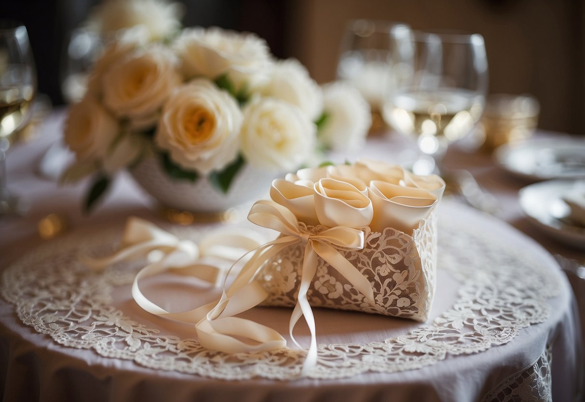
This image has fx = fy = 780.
What's the spatial distance between the wine glass at (438, 93) and the lace-wrapped favor box at (382, 242) (cm)?
27.8 cm
What's the camera's distance to point (74, 251) (cm)?
57.6 cm
Compute the depth of the rose bouquet at (203, 110) in camera coordinates. In cm, please.
55.1 cm
Which sits in front relative to the camera, the white ceramic vase or the wine glass at (438, 93)?
the white ceramic vase
point (128, 311) vs point (461, 123), which is further away
point (461, 123)
